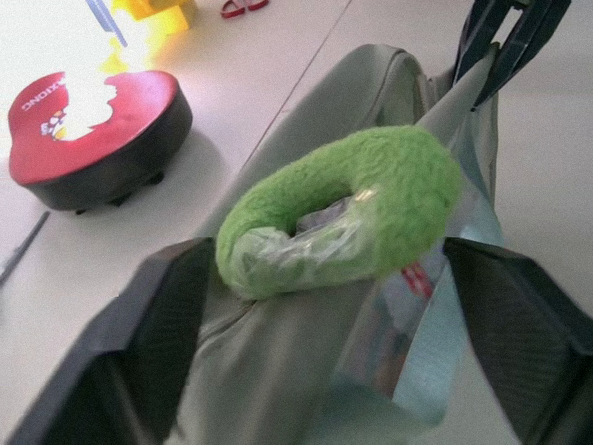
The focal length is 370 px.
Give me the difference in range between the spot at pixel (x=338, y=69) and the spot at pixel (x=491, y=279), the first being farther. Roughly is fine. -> About 10 cm further away.
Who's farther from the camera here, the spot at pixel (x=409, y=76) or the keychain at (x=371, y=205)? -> Farther: the spot at pixel (x=409, y=76)
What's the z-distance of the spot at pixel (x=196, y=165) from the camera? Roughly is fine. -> I'd say 41 cm.
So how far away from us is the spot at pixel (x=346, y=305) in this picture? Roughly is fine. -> I'd estimate 9 cm.
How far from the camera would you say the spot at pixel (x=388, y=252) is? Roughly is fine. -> Maybe 8 cm.
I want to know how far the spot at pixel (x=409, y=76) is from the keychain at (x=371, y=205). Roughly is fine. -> Around 13 cm, point to point.
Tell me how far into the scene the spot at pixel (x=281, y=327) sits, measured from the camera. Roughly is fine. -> The spot at pixel (x=281, y=327) sits about 9 cm away.
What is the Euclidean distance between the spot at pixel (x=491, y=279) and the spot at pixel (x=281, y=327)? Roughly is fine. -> Straight line: 5 cm.
